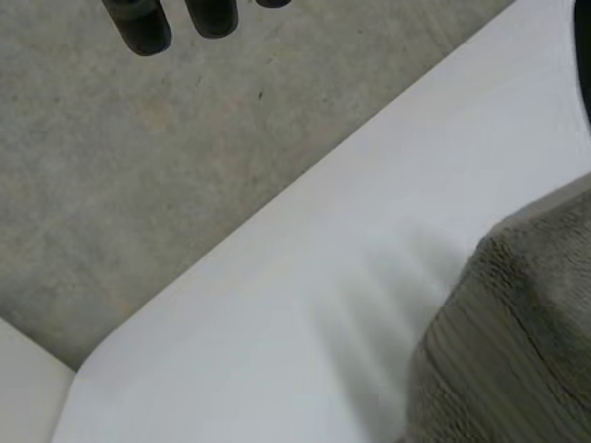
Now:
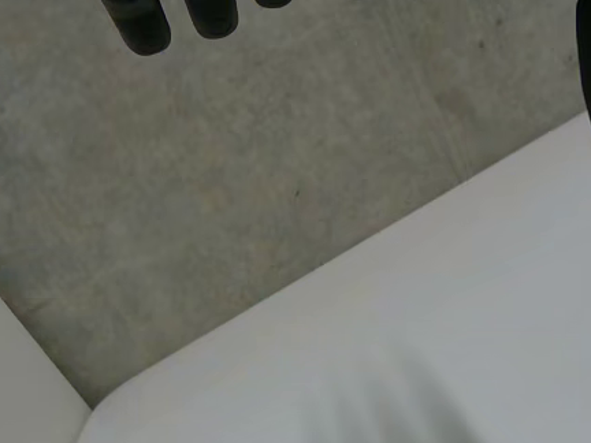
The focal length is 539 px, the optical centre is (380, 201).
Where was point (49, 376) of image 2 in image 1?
[16, 345]
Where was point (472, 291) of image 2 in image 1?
[491, 165]
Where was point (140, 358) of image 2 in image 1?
[118, 309]
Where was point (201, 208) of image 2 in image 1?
[150, 128]
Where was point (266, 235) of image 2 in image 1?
[233, 149]
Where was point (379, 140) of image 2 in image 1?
[345, 17]
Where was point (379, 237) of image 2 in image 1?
[363, 131]
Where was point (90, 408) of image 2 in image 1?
[74, 370]
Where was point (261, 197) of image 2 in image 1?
[219, 105]
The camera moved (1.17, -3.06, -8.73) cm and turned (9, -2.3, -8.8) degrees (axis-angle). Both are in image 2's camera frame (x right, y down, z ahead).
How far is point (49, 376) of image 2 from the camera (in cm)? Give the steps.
Match in image 1: (16, 345)
Lens distortion: small
With the camera's turn undone = (16, 345) rotated by (-9, 2.3, 8.8) degrees = (6, 376)
Parallax in x = 6 - 49 = -43 px
Pixels from centre = 6 - 380 = -374 px
Depth = (focal length * move right - pixels from centre * move ahead) / parallax = (539 * 1.17 - (-374) * (-8.73)) / (-43) = (630.63 - 3265.02) / (-43) = -2634.39 / (-43) = 61.3 cm
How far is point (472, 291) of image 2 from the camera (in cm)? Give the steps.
Match in image 1: (491, 165)
Lens distortion: small
With the camera's turn undone = (491, 165) rotated by (-9, 2.3, 8.8) degrees = (512, 269)
Parallax in x = 512 - 472 = 40 px
Pixels from centre = 512 - 380 = 132 px
Depth = (focal length * move right - pixels from centre * move ahead) / parallax = (539 * 1.17 - 132 * (-8.73)) / 40 = (630.63 - (-1152.36)) / 40 = 1782.99 / 40 = 44.6 cm
